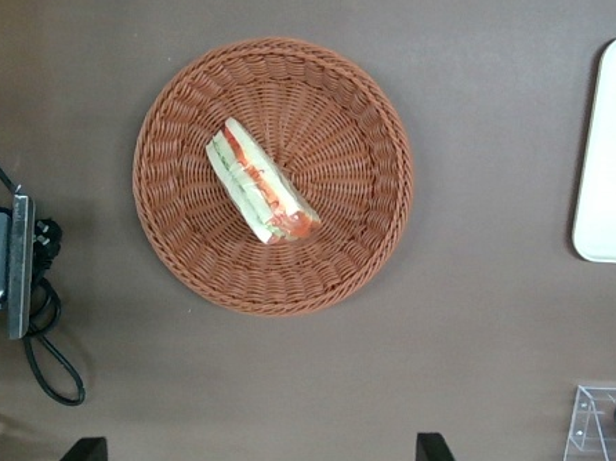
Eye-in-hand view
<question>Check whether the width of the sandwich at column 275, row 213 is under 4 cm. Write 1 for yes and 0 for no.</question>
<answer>0</answer>
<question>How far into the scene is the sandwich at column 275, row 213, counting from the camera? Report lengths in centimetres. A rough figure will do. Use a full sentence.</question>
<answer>The depth of the sandwich at column 275, row 213 is 50 cm.</answer>
